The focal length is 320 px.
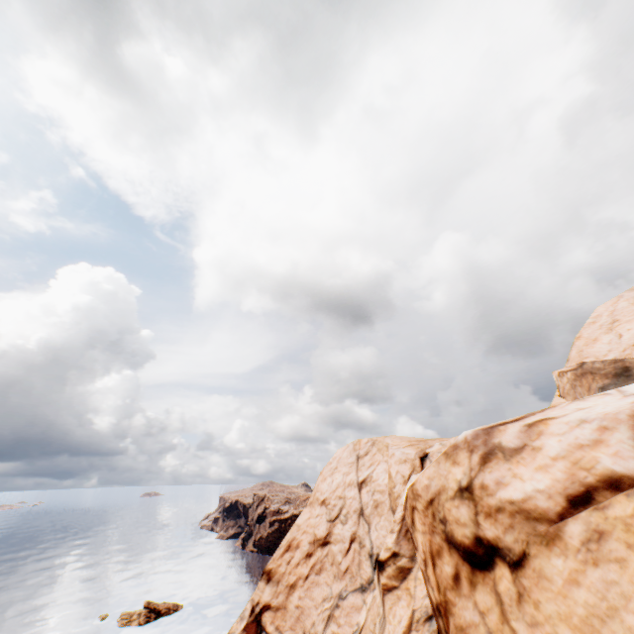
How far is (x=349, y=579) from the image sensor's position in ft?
117

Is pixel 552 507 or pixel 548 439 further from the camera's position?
pixel 548 439

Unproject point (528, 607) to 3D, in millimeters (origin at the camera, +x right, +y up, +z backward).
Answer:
(5942, -8169, -8906)

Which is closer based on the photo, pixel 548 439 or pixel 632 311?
pixel 548 439

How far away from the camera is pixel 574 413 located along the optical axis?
34.2 feet

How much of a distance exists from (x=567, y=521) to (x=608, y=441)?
2637mm

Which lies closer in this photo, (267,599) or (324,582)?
(324,582)

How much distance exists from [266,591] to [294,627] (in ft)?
20.2

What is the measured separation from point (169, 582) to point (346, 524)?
58452mm

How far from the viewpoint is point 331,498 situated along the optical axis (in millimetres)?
45438

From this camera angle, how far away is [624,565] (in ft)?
24.2

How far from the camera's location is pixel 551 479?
9.73 meters

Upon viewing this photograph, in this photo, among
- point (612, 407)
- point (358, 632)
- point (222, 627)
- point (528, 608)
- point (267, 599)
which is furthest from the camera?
point (222, 627)

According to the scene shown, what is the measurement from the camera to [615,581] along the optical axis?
7.41 meters

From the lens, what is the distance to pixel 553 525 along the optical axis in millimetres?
8930

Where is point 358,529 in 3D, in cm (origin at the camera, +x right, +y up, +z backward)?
(505, -2608, -3891)

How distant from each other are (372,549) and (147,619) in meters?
47.5

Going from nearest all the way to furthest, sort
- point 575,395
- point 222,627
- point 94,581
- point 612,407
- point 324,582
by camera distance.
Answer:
point 612,407 < point 575,395 < point 324,582 < point 222,627 < point 94,581

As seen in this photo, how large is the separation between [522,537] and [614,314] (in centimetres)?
3120

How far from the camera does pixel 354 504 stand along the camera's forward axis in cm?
4172

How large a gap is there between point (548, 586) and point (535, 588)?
0.44m

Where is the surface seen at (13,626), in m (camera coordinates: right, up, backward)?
(-51.06, -52.06, -53.31)

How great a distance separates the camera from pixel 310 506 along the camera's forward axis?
47.9 meters
